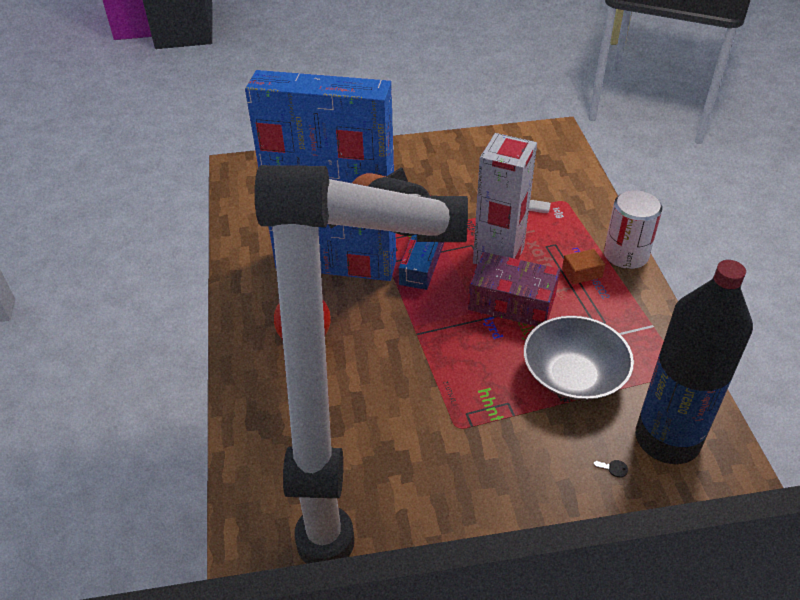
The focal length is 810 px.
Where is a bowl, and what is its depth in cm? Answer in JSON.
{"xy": [578, 357], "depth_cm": 119.1}
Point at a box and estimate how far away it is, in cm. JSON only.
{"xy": [513, 289], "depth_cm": 121.6}
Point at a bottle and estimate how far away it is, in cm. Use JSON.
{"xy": [695, 367], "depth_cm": 93.3}
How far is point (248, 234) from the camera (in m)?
1.404
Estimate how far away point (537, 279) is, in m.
1.230
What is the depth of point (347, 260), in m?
1.298
